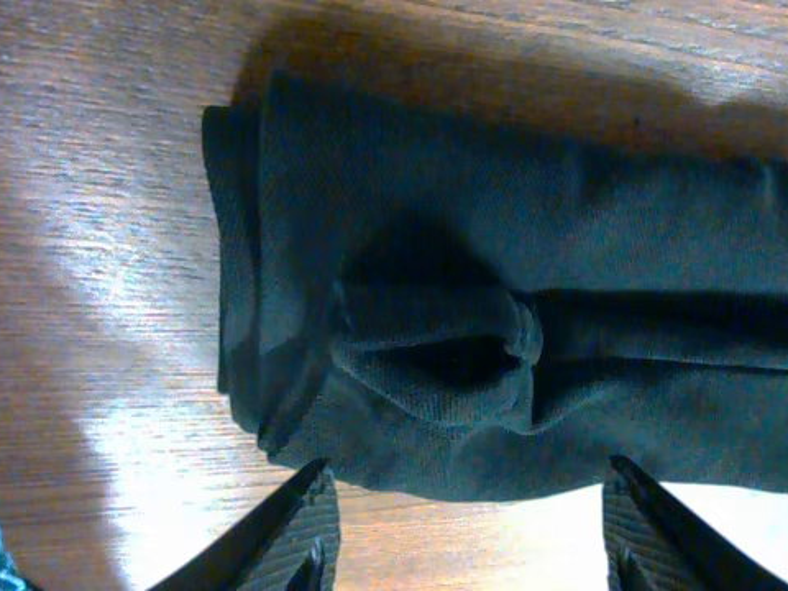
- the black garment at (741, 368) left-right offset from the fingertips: 69 millimeters to the right.
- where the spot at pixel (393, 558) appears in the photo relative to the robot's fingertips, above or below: Below.
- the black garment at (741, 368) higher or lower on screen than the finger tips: Higher.
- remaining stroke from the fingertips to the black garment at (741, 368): 43 millimeters.
